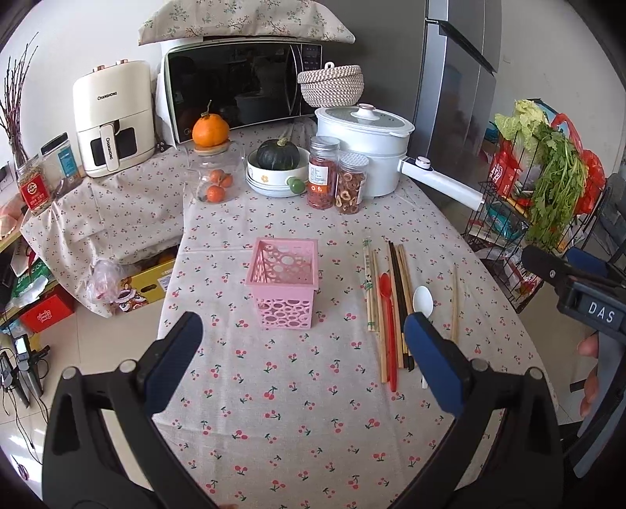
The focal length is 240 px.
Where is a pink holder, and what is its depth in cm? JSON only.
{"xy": [284, 286], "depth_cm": 24.1}
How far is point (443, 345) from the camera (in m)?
0.075
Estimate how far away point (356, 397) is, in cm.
23.8
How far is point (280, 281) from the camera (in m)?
0.339
